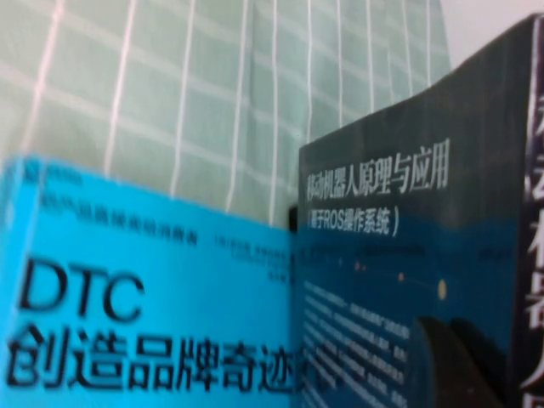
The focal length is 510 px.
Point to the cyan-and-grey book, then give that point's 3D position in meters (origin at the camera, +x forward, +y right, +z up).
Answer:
[127, 297], at (0.222, -0.059, -0.038)

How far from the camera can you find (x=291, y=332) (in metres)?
0.278

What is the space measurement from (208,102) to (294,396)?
174 mm

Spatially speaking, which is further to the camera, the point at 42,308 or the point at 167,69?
the point at 167,69

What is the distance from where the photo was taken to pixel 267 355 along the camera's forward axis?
26.5 centimetres

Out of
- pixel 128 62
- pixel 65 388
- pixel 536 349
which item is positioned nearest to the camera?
pixel 536 349

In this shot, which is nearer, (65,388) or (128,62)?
(65,388)

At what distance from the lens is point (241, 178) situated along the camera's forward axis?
315 millimetres

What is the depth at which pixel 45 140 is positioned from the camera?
0.238 metres

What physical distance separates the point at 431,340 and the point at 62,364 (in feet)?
0.495

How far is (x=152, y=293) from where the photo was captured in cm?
23.0

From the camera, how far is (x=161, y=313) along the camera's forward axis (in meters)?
0.231

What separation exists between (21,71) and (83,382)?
0.460ft

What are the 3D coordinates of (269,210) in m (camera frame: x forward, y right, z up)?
(0.321, 0.003, 0.000)

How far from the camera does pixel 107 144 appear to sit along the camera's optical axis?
0.260m

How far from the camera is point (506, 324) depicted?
0.102m

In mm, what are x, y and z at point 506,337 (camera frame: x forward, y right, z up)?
(108, 50, -27)
